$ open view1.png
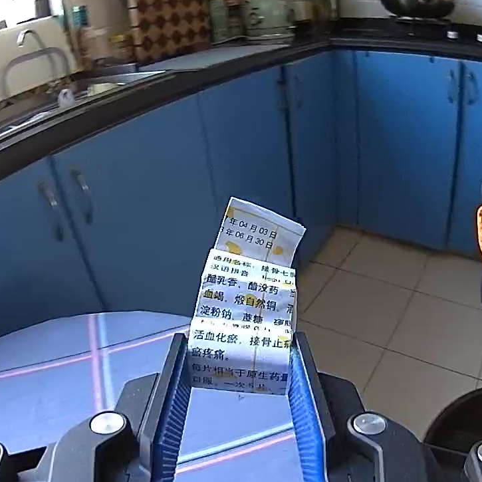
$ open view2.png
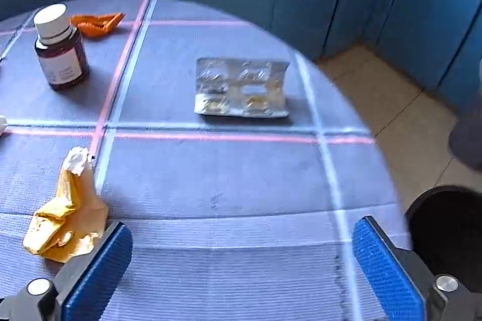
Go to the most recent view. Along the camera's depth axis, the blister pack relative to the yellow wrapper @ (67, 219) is farther.
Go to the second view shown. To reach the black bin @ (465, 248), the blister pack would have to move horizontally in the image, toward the right.
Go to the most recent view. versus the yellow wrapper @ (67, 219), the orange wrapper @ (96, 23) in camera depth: farther
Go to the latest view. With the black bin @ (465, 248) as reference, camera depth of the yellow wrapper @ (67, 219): closer.
